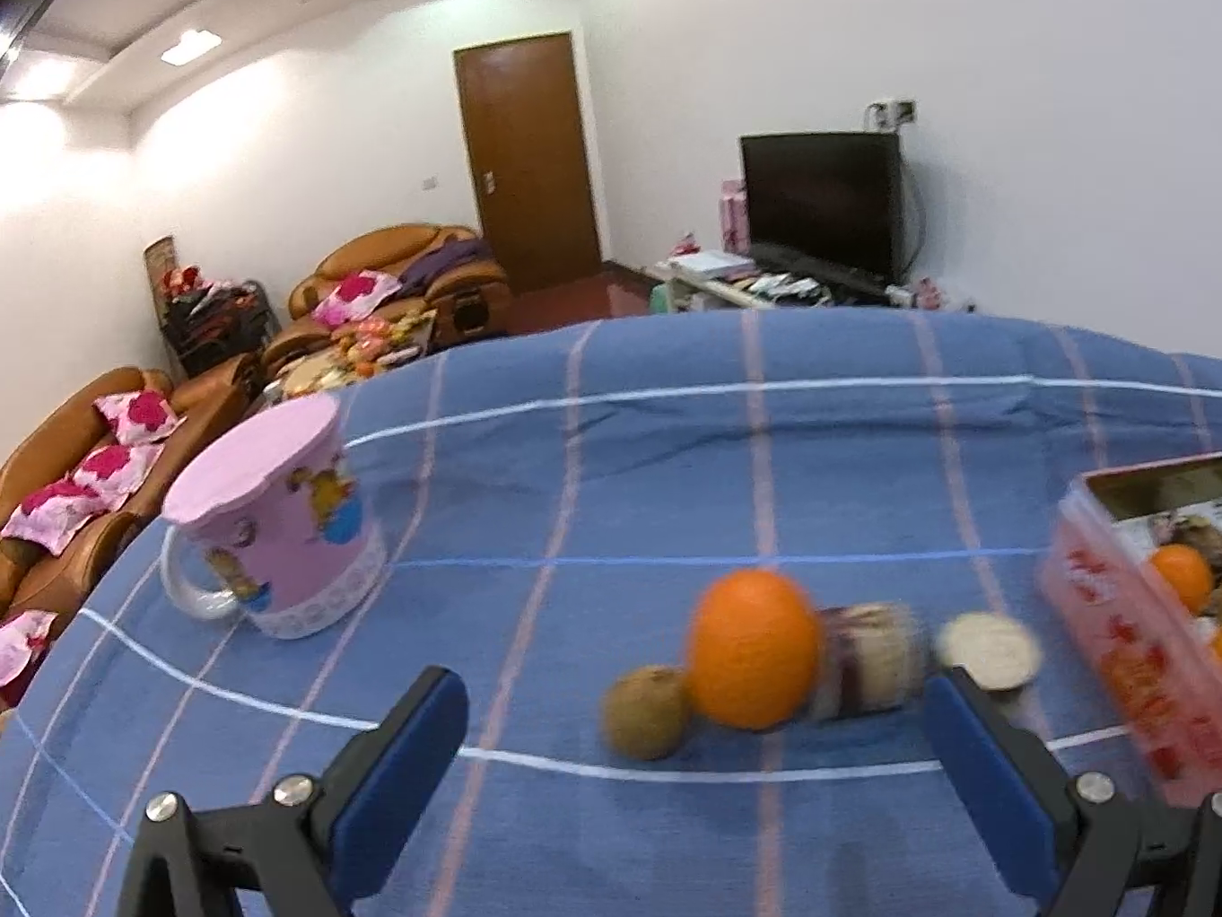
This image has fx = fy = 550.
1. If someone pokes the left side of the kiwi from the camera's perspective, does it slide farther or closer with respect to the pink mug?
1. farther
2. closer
1
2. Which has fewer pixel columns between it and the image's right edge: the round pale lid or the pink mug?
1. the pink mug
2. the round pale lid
2
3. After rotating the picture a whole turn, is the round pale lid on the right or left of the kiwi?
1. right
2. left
1
